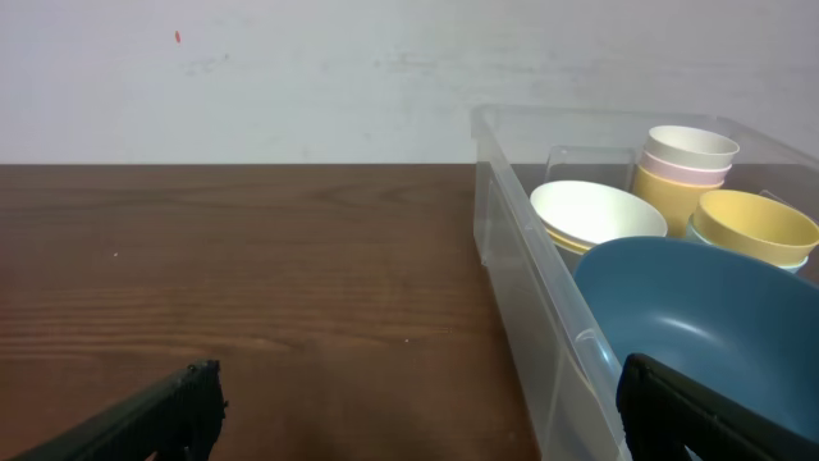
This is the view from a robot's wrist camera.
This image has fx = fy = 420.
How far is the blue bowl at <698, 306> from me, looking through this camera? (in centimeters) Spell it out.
Twenty-eight centimetres
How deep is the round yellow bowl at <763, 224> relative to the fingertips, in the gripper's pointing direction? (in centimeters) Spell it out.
Twenty-one centimetres
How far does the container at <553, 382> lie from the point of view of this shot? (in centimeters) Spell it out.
Twenty-one centimetres
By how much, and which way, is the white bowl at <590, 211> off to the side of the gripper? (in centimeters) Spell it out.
Seventeen centimetres to the right
